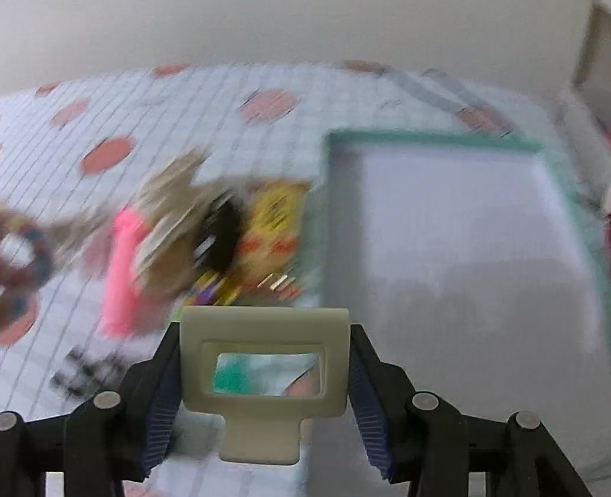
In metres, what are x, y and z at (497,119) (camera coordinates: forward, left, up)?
(0.370, -0.233, 0.148)

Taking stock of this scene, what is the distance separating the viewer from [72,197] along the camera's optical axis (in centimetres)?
32.8

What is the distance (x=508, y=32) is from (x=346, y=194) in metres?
0.39

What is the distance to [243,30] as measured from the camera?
469 mm

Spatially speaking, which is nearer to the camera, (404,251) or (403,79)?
(404,251)

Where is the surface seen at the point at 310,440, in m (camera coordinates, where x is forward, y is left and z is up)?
(0.197, -0.006, -0.115)

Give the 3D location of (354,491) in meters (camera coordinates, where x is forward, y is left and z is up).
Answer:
(0.178, -0.033, -0.142)

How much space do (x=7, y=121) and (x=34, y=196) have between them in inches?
12.05

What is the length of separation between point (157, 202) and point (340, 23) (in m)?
0.39

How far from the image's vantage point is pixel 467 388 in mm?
208

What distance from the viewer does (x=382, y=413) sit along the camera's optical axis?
0.248 feet

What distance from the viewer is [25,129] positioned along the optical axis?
16.99 inches

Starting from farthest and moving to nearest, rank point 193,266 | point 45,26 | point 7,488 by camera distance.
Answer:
point 45,26 → point 193,266 → point 7,488

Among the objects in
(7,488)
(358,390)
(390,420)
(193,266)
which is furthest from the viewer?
(193,266)

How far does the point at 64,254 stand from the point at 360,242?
0.24 m

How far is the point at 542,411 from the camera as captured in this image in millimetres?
191

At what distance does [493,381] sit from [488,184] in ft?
0.59

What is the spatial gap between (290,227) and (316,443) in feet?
0.49

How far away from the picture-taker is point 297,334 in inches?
4.03

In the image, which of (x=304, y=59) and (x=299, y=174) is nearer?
(x=299, y=174)

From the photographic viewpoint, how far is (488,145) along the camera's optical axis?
0.31 m

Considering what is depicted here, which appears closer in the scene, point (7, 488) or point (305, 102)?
point (7, 488)

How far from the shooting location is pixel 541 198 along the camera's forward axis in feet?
0.96
